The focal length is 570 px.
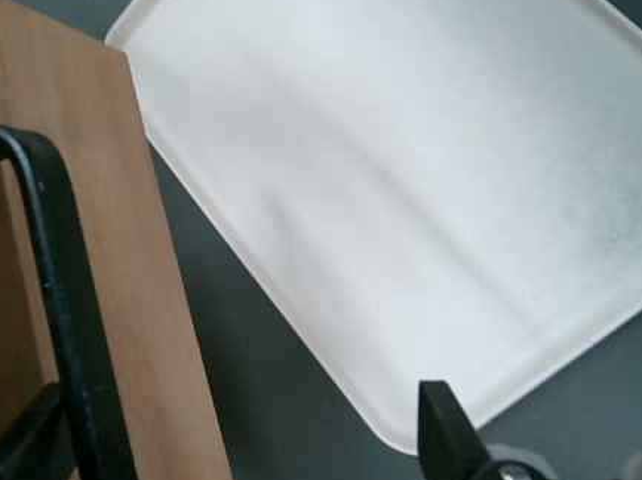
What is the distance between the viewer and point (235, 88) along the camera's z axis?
1.316 ft

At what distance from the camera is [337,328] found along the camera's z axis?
1.267 feet

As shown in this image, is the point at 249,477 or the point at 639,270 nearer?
the point at 639,270

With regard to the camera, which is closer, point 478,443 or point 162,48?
point 478,443

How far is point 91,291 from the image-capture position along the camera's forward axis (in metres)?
0.140

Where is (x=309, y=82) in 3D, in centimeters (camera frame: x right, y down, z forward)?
(-0.8, -10.8, 38.3)

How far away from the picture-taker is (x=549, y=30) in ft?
1.095

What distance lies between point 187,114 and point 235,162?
5.4 centimetres

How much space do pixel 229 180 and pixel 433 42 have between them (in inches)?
6.58

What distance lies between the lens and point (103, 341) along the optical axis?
0.453 ft

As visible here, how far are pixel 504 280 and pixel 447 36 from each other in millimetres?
154

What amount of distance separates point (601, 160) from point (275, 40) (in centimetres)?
22.0

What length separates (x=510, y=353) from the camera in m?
0.353

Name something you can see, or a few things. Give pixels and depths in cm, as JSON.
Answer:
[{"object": "handle", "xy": [67, 285], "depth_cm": 13.4}]

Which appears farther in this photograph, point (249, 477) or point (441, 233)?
point (249, 477)

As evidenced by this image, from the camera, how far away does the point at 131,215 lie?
223mm

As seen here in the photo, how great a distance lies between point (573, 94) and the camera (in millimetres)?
333

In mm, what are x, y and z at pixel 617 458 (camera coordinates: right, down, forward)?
(163, 120, 337)
